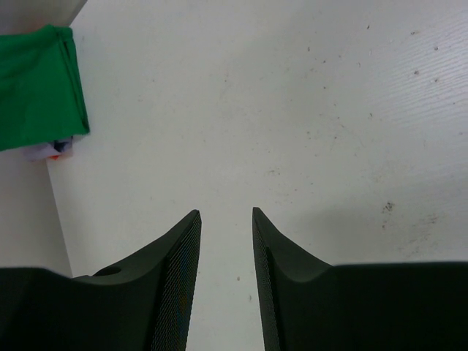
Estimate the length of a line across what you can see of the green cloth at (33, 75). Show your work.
Physical size ≈ 18.8 cm
Edge pixels: (27, 34), (45, 141)
Size in the image = √((45 − 27)² + (141 − 34)²) = 109 px
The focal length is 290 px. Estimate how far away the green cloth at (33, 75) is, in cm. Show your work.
Depth = focal length × physical size ÷ size in the image = 290 × 18.8 ÷ 109 = 50.0 cm
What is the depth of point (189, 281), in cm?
12.2
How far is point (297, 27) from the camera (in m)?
0.27
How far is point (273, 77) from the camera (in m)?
0.29
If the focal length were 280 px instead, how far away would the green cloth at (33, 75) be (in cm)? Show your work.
Depth = focal length × physical size ÷ size in the image = 280 × 18.8 ÷ 109 = 48.3 cm
